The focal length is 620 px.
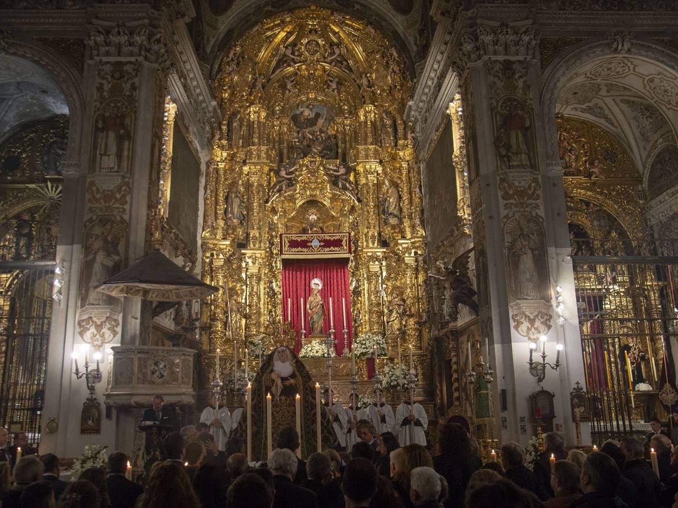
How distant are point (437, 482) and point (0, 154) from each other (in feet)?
64.1

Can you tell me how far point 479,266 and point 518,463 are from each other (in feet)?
28.3

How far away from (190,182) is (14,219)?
561 cm

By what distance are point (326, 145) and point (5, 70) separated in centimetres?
1087

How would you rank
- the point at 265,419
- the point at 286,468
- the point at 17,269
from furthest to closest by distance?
1. the point at 17,269
2. the point at 265,419
3. the point at 286,468

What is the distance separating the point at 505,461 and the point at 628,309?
13888mm

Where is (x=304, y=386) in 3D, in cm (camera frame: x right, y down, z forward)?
(-48, 188, 874)

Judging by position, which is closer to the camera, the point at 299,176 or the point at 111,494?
the point at 111,494

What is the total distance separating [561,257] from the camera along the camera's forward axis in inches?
529

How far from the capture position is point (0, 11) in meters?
14.5

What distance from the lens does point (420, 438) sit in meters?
11.6

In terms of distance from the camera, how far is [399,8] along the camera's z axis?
71.3 ft

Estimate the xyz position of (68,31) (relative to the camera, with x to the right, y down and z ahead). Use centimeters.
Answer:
(-643, -529, 1452)

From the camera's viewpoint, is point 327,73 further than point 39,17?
Yes

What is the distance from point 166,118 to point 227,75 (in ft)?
20.7

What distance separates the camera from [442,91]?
17665 mm

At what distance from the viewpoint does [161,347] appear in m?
11.5

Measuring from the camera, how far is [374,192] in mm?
21762

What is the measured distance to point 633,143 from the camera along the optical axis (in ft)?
65.2

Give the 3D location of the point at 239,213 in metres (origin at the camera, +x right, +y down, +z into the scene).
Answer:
(-3.41, -1.39, 21.21)

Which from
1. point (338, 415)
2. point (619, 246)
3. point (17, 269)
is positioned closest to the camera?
point (338, 415)

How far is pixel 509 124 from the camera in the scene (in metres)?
14.0
